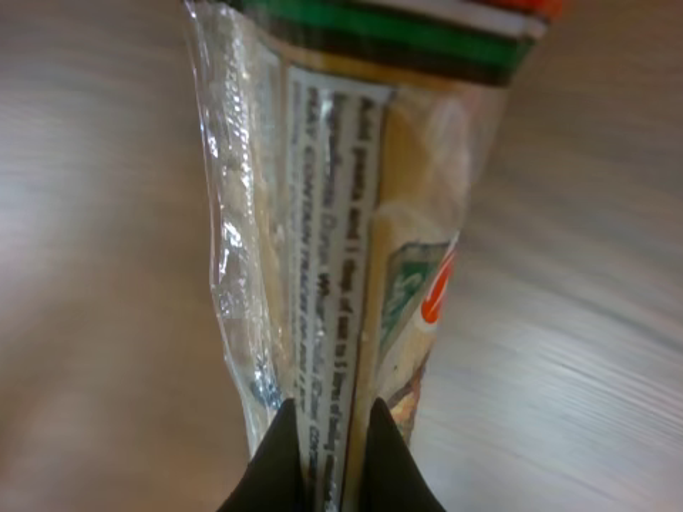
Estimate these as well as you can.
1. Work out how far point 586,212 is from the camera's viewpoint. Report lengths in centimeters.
12.7
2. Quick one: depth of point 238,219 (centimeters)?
14.4
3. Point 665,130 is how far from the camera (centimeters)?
11.5
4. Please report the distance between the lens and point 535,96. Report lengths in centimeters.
11.6
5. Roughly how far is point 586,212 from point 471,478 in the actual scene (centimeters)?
11.5
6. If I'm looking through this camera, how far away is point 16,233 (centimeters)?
16.2
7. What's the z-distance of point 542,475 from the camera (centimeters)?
17.5
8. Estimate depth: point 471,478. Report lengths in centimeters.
18.2
